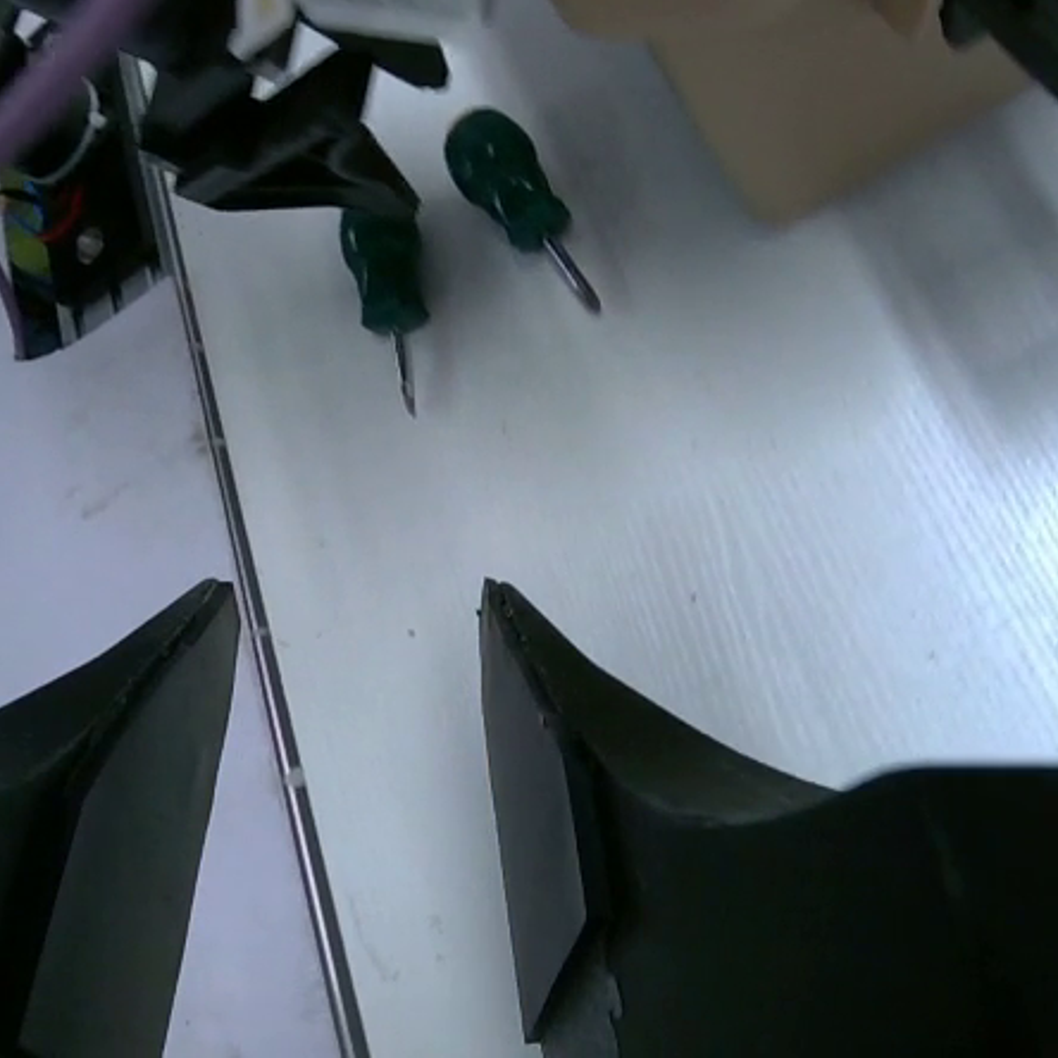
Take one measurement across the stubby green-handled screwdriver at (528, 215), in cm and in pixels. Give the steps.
Physical span ≈ 9.4 cm
Endpoints: (464, 118), (593, 312)
Span in the image = √((593 - 464)² + (312 - 118)²) = 233 px
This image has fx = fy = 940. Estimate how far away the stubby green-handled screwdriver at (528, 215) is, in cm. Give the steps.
Depth = focal length · physical span / span in the image = 940 · 9.4 / 233 = 37.9 cm
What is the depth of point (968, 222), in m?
0.30
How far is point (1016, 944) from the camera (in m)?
0.03
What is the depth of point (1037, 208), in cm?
29.0
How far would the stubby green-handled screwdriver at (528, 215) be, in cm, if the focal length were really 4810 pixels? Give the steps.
Depth = focal length · physical span / span in the image = 4810 · 9.4 / 233 = 194.1 cm
